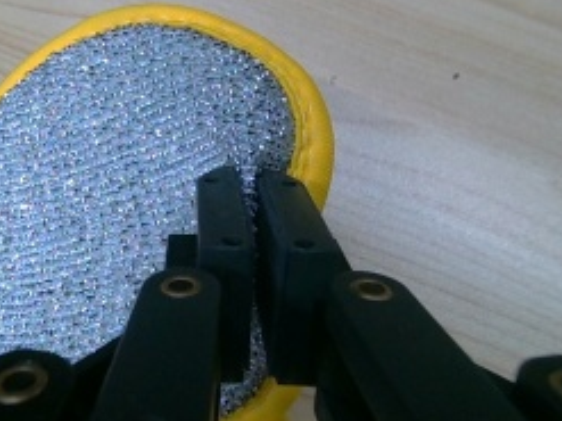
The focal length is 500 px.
1. Quick one: the scrubber at column 112, row 183 or the point at column 481, row 324, which is farther out from the camera?
Comparing the scrubber at column 112, row 183 and the point at column 481, row 324, the more distant object is the point at column 481, row 324.
2. Where along the depth axis is the point at column 155, row 174, counting from the camera?
The camera is separated from the point at column 155, row 174 by 12.3 centimeters.
3. Camera-to-point at column 299, row 124 range?
Along the camera's viewing axis, the point at column 299, row 124 is 12.9 centimeters out.
4. Is distance camera to the point at column 431, row 101 smaller than 8.7 centimeters?
No
